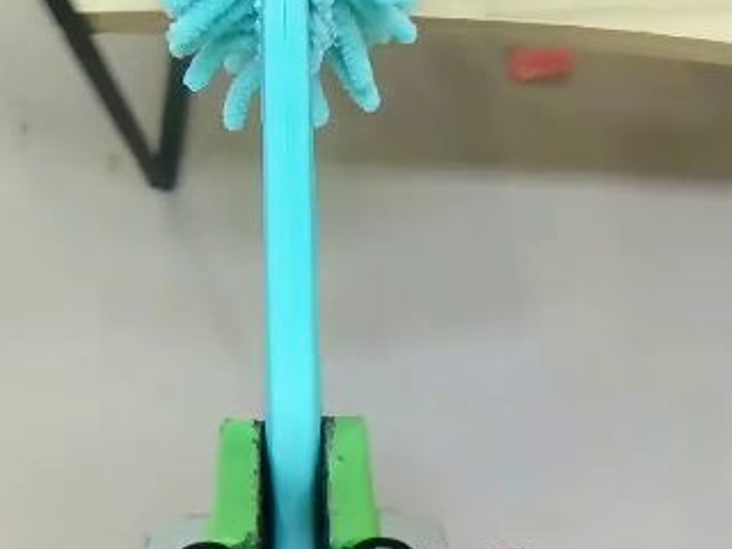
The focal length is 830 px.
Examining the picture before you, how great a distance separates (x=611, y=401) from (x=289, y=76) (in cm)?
28.7

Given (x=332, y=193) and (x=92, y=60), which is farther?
(x=332, y=193)

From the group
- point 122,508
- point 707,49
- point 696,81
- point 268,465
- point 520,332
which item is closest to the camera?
point 268,465

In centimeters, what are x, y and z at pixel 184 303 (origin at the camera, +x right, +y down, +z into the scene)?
(-8.8, 1.4, 39.6)

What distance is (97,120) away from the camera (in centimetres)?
41.8

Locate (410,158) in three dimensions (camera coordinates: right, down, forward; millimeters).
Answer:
(23, -59, 420)

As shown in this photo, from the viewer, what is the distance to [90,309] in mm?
393

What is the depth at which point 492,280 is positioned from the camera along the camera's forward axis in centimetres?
40.6

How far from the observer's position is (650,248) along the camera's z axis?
41.3 cm

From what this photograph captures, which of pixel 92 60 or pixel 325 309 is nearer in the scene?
pixel 92 60

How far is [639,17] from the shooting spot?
260 mm

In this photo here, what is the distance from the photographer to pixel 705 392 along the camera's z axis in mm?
395

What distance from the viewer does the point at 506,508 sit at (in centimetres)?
37.8

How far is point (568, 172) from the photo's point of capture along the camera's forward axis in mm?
421

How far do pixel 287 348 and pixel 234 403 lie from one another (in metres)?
0.248

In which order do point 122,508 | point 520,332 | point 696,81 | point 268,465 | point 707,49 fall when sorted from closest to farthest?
1. point 268,465
2. point 707,49
3. point 122,508
4. point 520,332
5. point 696,81

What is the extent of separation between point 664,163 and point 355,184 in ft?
0.549

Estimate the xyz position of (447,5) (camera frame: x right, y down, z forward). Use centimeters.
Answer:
(2.8, -8.6, 25.8)

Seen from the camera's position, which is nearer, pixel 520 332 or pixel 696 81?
pixel 520 332

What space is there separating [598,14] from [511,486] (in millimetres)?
221

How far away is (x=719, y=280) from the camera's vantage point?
41.0 cm

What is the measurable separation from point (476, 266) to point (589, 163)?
8.4cm

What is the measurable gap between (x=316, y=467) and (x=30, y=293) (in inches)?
11.90
